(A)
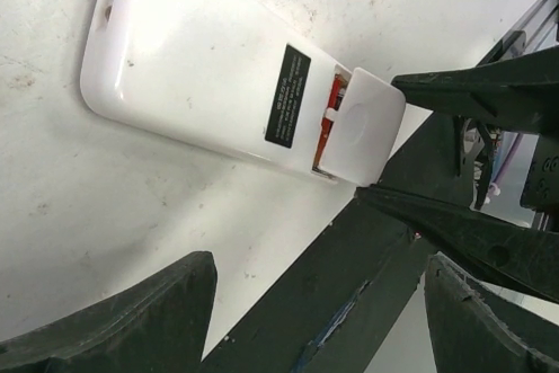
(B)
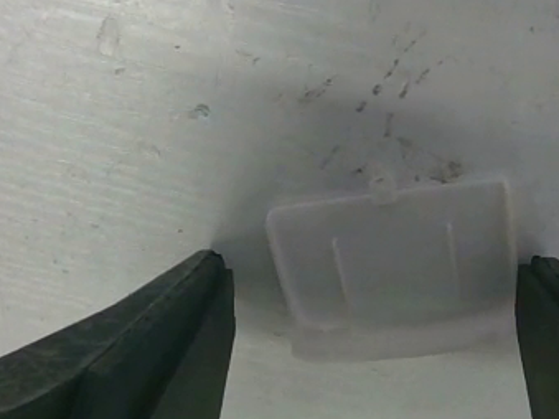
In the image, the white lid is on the right.
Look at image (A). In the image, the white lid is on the right.
